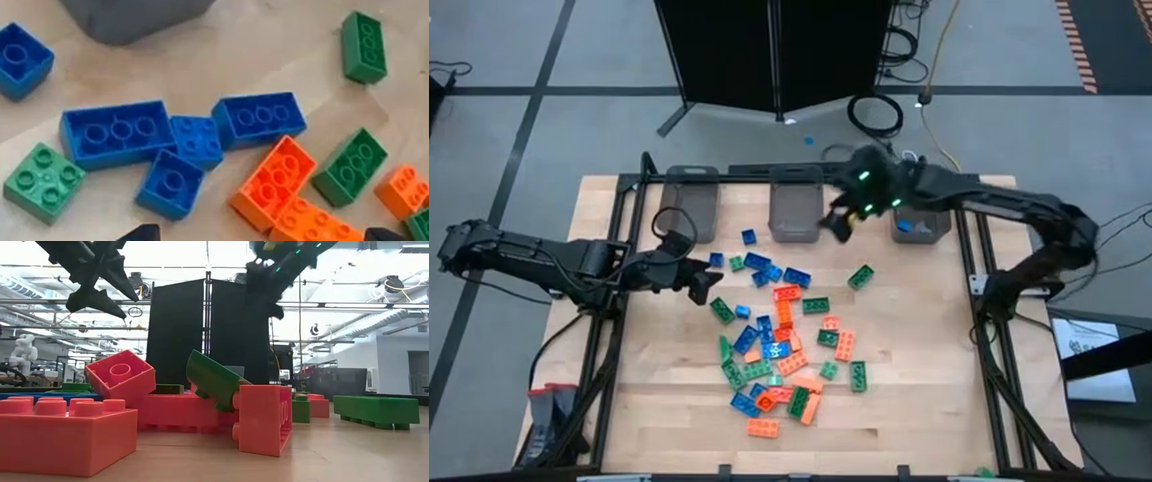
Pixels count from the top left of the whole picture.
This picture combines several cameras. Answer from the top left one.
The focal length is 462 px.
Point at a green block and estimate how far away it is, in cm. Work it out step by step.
Position in the image: (47, 182)
Edge pixels: (24, 208), (63, 156)
Span in the image = sqrt((63 - 24)^2 + (208 - 156)^2) = 65 px
Actual span ≈ 3.6 cm
Depth = focal length * actual span / span in the image = 462 * 3.6 / 65 = 25.6 cm
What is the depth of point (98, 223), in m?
0.273
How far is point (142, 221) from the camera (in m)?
0.285
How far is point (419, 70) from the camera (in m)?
0.483
